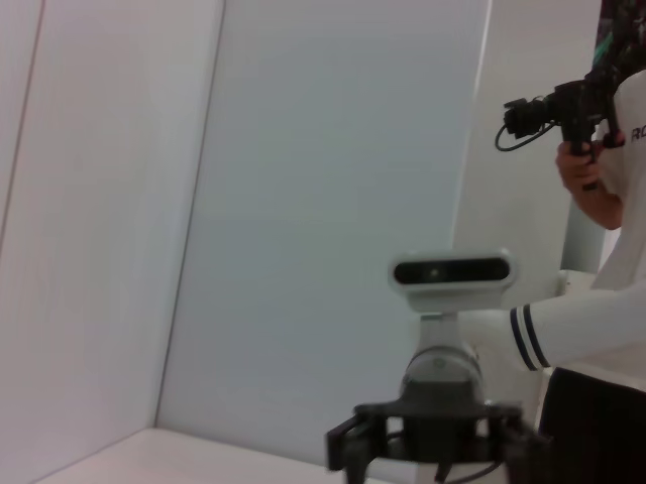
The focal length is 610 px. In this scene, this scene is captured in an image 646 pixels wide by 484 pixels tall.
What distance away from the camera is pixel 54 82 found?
0.59 m

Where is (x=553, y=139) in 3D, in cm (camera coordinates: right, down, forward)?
(66.4, -29.5, 173.7)

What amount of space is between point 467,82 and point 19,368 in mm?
661

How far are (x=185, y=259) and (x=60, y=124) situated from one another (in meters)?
0.35

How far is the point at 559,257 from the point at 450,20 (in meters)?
1.04

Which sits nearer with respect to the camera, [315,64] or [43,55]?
[43,55]

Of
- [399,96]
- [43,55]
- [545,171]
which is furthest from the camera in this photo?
[545,171]

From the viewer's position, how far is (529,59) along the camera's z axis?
5.790 ft

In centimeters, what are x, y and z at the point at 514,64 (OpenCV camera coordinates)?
(56.5, -51.7, 177.3)

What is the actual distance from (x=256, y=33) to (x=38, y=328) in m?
0.53

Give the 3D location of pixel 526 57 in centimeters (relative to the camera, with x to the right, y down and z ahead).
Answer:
(59.7, -53.2, 176.7)

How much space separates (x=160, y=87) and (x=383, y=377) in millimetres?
491

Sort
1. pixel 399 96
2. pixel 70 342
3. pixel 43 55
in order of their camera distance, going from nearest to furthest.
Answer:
pixel 43 55 → pixel 70 342 → pixel 399 96

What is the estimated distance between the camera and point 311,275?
885 millimetres

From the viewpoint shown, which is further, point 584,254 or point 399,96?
point 584,254

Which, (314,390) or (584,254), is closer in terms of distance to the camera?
(314,390)

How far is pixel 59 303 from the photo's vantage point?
0.65m

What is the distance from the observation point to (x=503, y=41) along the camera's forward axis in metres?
1.78

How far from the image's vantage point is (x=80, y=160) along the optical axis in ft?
2.13

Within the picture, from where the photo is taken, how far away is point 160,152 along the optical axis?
31.97 inches

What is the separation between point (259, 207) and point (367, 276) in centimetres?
18.8

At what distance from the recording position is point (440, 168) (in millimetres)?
863

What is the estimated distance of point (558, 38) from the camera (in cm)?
175.1
